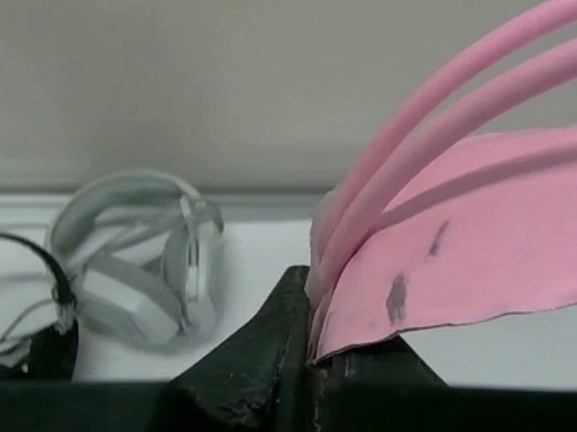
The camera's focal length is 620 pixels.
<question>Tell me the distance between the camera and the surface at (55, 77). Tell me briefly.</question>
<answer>About 61.1 cm.</answer>
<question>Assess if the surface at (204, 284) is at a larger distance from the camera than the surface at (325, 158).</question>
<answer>No</answer>
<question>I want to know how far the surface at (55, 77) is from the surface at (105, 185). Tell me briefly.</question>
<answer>~13.3 cm</answer>
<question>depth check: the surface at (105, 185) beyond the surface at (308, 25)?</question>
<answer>Yes</answer>
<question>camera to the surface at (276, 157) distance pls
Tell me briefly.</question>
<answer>Maybe 75.7 cm.</answer>
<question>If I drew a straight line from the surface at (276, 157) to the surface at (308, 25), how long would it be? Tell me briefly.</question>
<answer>About 20.2 cm.</answer>
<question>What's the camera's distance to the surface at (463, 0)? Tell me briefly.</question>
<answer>Estimated at 58.2 cm.</answer>
